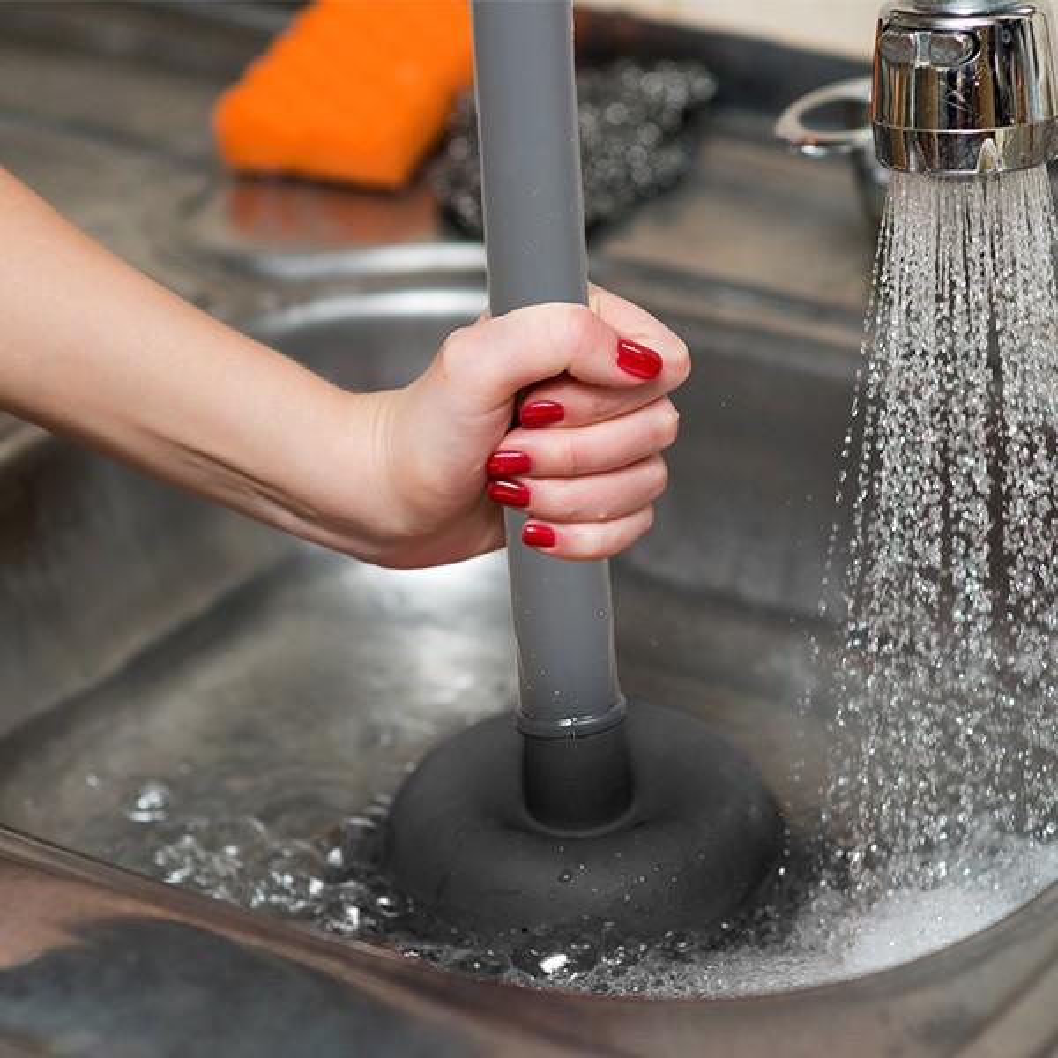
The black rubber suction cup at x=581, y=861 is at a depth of 989 mm.
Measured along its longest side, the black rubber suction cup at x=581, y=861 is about 135 mm.
